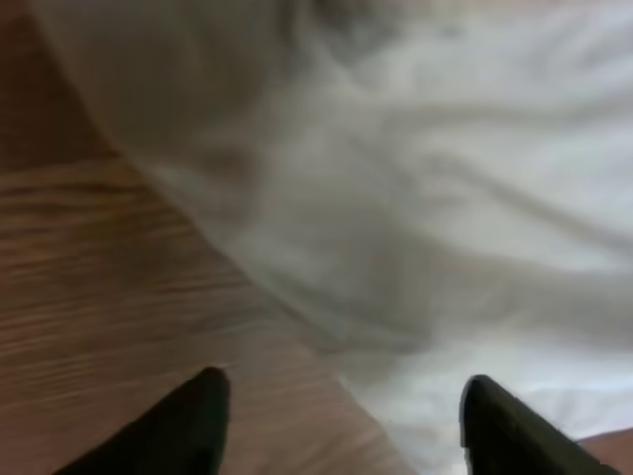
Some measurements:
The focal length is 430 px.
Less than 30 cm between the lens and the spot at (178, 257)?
Yes

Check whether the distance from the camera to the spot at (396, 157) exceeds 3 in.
Yes

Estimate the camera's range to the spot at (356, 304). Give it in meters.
0.184 m

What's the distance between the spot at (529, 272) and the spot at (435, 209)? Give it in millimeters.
58 mm

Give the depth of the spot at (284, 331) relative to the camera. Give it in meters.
0.188 m

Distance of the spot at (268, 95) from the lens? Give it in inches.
5.6 in

